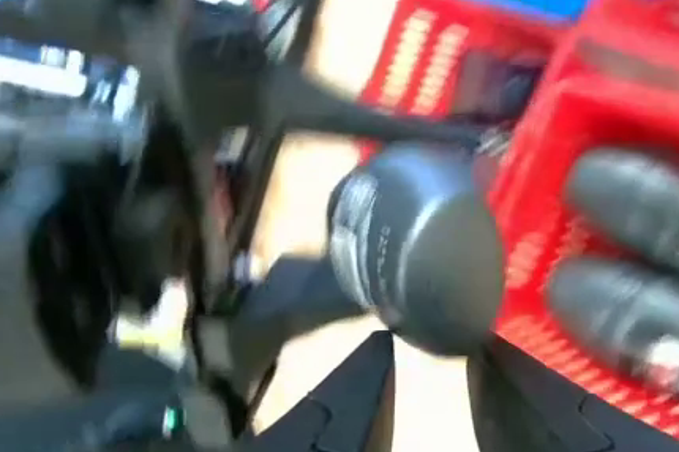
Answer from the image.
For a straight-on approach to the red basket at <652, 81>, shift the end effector 3.3 inches to the right and 2.2 inches up.
